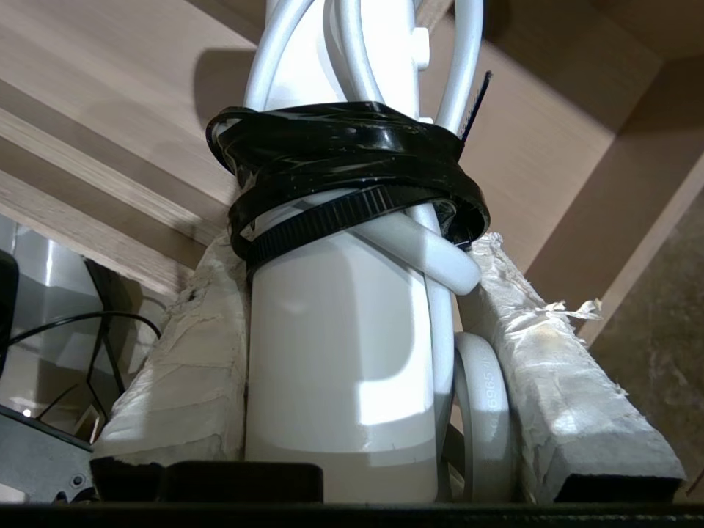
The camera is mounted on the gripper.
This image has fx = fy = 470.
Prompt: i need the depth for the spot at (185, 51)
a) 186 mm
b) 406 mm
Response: b

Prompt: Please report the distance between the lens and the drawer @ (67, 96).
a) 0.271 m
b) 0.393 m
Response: b

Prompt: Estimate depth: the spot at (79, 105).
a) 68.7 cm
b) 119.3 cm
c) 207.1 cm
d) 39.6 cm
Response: d

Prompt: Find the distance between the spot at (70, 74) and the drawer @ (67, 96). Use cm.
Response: 1.9 cm

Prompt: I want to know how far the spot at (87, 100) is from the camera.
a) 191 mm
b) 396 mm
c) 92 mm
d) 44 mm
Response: b

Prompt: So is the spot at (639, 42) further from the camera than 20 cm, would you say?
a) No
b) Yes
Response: b

